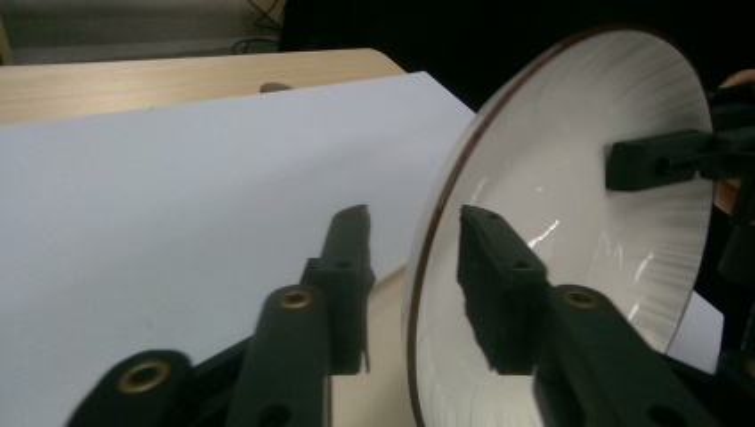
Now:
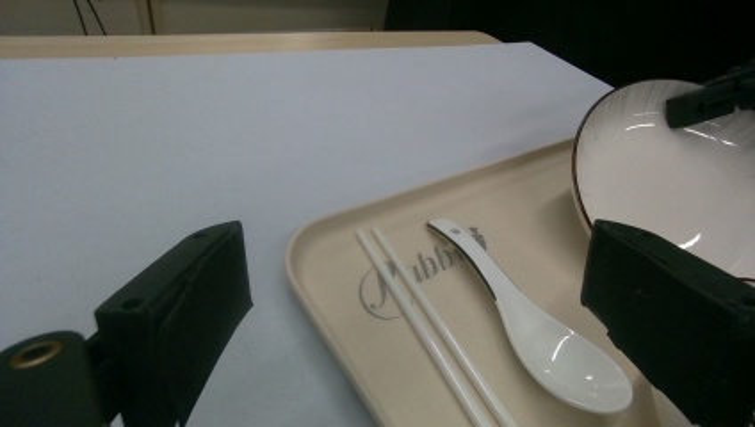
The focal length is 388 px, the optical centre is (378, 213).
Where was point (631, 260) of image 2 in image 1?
on the gripper
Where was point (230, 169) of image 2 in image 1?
out of view
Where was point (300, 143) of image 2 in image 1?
[64, 306]
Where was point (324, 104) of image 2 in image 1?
[125, 215]
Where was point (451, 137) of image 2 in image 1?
[298, 253]
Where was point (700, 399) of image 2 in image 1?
on the gripper
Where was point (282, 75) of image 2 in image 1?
[69, 164]
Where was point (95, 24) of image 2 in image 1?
out of view
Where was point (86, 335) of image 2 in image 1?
out of view
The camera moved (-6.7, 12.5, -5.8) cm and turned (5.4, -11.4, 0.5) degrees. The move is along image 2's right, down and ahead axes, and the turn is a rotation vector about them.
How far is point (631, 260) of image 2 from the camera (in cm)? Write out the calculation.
Same point in image 1: it moves with the camera, so can't triangulate
Depth by eye ≈ 7.9 cm
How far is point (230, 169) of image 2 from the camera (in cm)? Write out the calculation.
Same point in image 1: out of view, so can't triangulate
Depth by eye ≈ 25.1 cm
